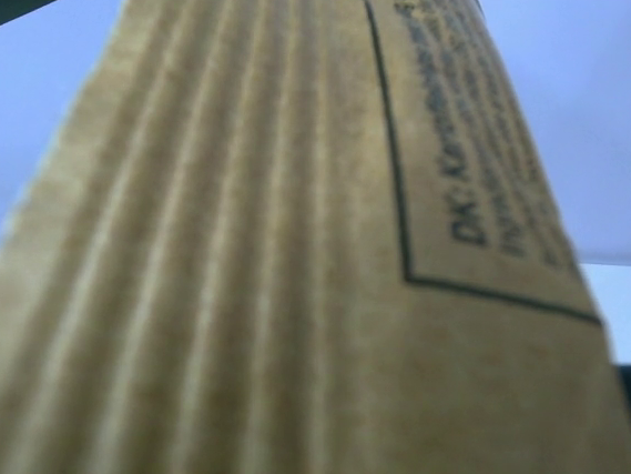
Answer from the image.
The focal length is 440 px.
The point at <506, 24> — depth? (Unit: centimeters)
68.8cm

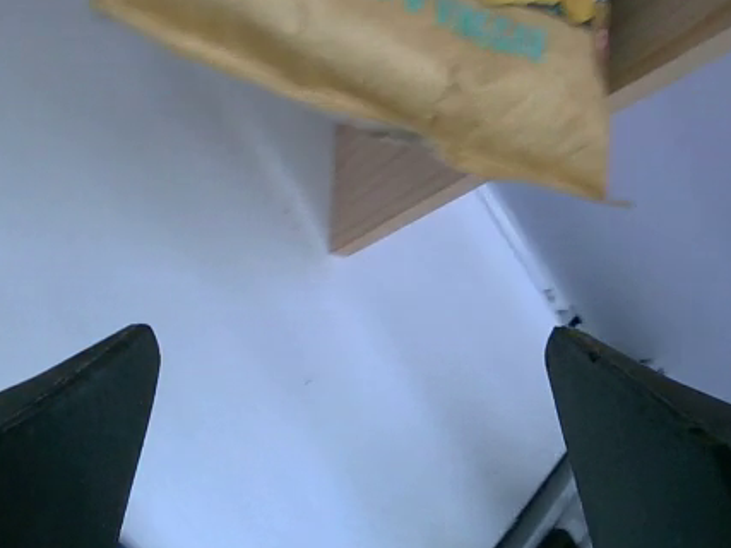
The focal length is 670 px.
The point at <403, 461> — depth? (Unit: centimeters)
47.7cm

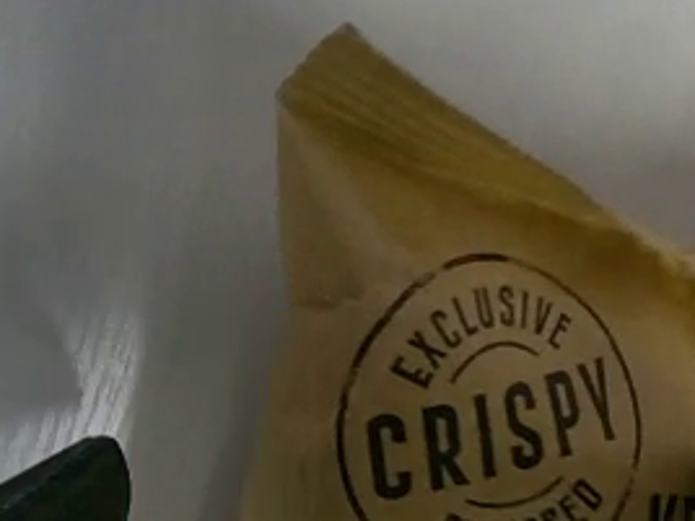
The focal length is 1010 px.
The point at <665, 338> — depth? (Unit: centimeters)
13.8cm

